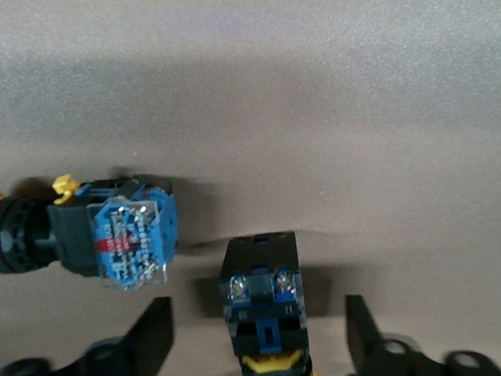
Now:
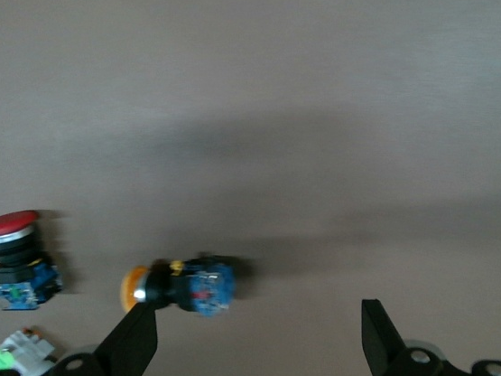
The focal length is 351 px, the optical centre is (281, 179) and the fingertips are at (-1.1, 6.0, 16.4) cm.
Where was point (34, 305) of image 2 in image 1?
out of view
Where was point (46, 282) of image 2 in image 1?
out of view
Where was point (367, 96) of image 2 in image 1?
out of view
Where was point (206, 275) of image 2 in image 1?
[128, 205]
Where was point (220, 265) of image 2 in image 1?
[155, 189]
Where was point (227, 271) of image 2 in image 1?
[166, 202]
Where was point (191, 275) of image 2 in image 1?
[99, 204]
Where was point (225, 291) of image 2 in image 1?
[162, 238]
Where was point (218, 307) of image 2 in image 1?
[148, 269]
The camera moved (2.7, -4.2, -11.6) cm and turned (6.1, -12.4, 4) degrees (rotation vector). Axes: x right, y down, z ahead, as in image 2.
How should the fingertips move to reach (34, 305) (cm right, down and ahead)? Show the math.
Same point in image 1: out of view, so can't triangulate
Depth ≈ 27.8 cm
Right of the camera ≈ -19.9 cm
Down from the camera ≈ 10.1 cm
Offset = (right, down, depth) − fingertips = (-19.9, 10.1, 27.8) − (-1.1, 6.0, 16.4) = (-18.8, 4.1, 11.4) cm
Between the fingers? no
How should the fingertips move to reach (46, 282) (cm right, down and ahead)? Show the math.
Same point in image 1: out of view, so can't triangulate
Depth ≈ 28.9 cm
Right of the camera ≈ -19.7 cm
Down from the camera ≈ 8.6 cm
Offset = (right, down, depth) − fingertips = (-19.7, 8.6, 28.9) − (-1.1, 6.0, 16.4) = (-18.6, 2.6, 12.5) cm
Between the fingers? no
